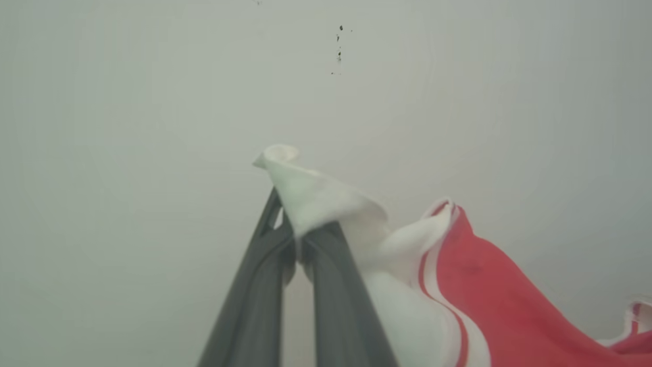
I need the actual distance from the point at x=87, y=105 to the point at x=133, y=228, not the on-screen one. No need to be exact.
14 cm

I need the actual distance from the point at x=58, y=294 to the point at x=146, y=281, not the on-screen one. No need to be exact.
10 cm

I need the actual distance from the pale wall at x=90, y=100 to the point at x=177, y=328, not the on-screen one. No need to be exact.
29 cm

I need the actual distance from the point at x=267, y=94 to the point at x=29, y=10, not the on-screen one. No need to be exact.
29 cm

Of the pale wall at x=90, y=100 and the point at x=146, y=281, which is a longer way from the camera?
the point at x=146, y=281

is the point at x=58, y=294 further away than 22 cm from cam
yep

Let me know the depth of the point at x=29, y=10. No need to be exact.
33 cm

How far is the point at x=267, y=94 from me, looking through this camera? No need to be exact.
36 cm

